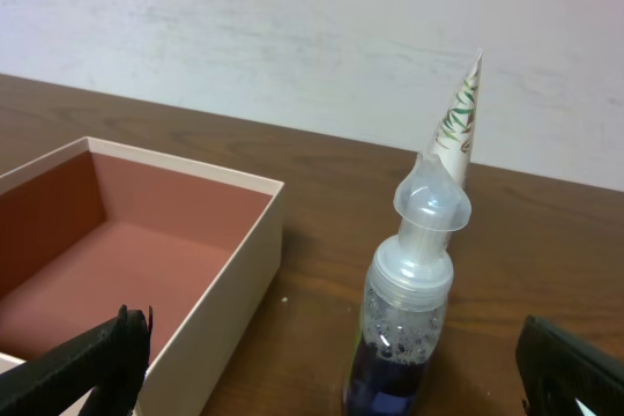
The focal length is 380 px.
Question: Sorting objects by depth in ascending order, with depth measured from the camera, which comes last, the pump bottle located at (410, 305) or the white tube located at (461, 110)?
Answer: the white tube

Question: If a cord tied at the lens exactly reached the pump bottle located at (410, 305), would it be too short for the white tube located at (461, 110)?
Answer: yes

Question: Compared with the white tube located at (461, 110), does the pump bottle located at (410, 305) have more room between it and the photo's bottom edge?
Answer: no

